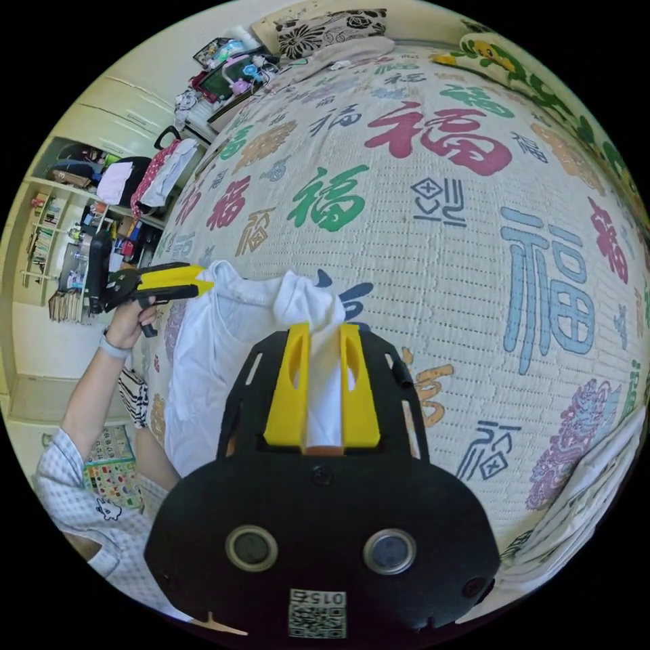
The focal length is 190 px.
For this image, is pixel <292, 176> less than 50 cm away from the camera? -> yes
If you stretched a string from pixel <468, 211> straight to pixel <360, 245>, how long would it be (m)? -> 0.128 m
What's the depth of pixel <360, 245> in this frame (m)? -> 0.193 m
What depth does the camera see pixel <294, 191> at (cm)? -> 24.5 cm
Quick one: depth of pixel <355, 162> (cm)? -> 20.5 cm
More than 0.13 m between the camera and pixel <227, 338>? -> yes
